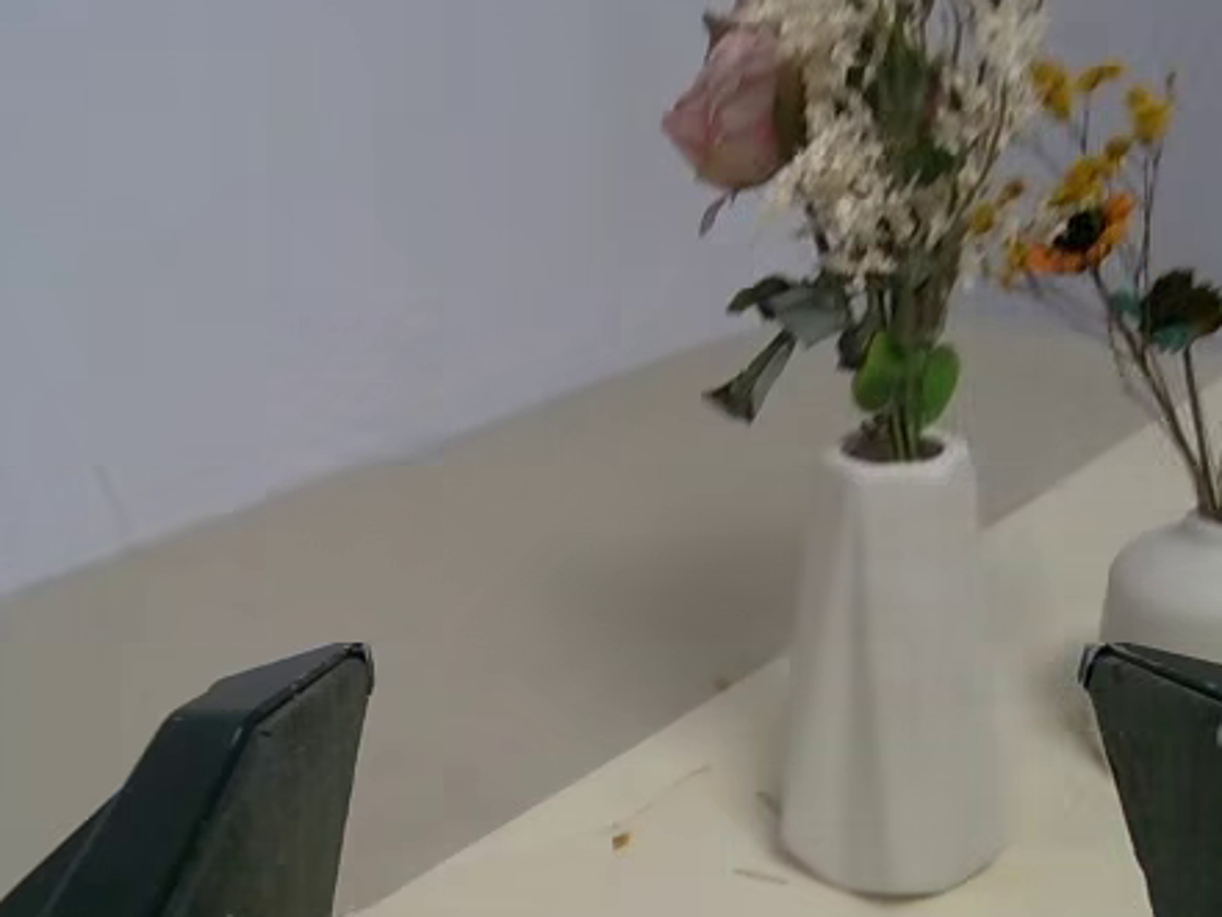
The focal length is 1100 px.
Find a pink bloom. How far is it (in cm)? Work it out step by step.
Position in the image: (727, 112)
Endpoints: (709, 186), (775, 34)
Apparent span = √((775 − 709)² + (186 − 34)²) = 166 px
Actual span ≈ 4.3 cm
Distance from the camera = focal length × actual span / apparent span = 1100 × 4.3 / 166 = 28.5 cm
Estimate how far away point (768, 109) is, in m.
0.30
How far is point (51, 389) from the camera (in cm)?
61.4
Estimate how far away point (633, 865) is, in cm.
38.5
